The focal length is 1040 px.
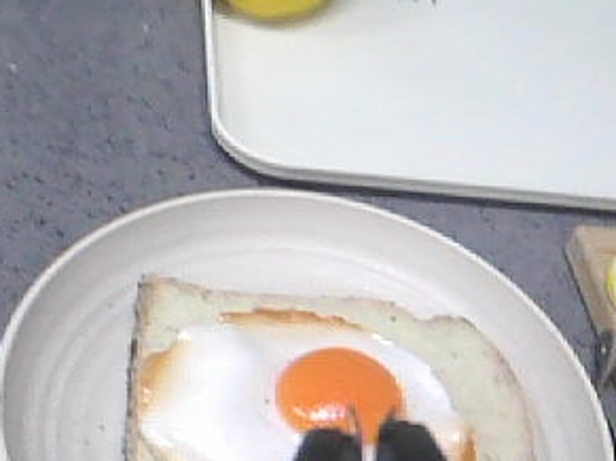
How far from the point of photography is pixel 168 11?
527mm

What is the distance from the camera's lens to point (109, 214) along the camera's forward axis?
0.41 meters

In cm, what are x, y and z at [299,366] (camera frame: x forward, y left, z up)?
(33.6, 0.3, -4.4)

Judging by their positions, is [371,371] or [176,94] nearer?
[371,371]

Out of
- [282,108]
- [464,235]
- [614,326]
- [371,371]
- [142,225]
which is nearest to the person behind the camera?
[371,371]

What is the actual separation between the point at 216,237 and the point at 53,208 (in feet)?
0.21

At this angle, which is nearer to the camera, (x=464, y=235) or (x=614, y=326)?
(x=614, y=326)

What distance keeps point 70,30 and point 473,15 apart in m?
0.23

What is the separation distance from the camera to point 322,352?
34.2 cm

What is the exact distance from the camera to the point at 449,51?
568 millimetres

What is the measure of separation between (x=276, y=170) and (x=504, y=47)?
0.680ft

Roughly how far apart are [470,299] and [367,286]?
40 mm

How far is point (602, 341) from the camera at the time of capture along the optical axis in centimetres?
40.8

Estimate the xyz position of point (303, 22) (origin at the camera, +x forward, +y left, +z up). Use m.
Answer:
(0.547, 0.002, 0.108)

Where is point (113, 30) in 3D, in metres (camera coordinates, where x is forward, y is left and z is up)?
(0.504, 0.092, 0.095)

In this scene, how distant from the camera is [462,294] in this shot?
1.298ft

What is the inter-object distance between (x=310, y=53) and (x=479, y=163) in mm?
104

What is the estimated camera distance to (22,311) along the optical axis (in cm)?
32.9

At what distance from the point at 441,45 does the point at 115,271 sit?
27.0 centimetres

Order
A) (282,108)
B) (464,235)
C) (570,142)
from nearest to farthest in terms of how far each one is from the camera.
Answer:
(464,235) → (282,108) → (570,142)

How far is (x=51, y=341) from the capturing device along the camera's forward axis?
0.34 m

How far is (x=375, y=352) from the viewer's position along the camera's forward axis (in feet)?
1.15

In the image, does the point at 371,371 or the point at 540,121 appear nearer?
the point at 371,371
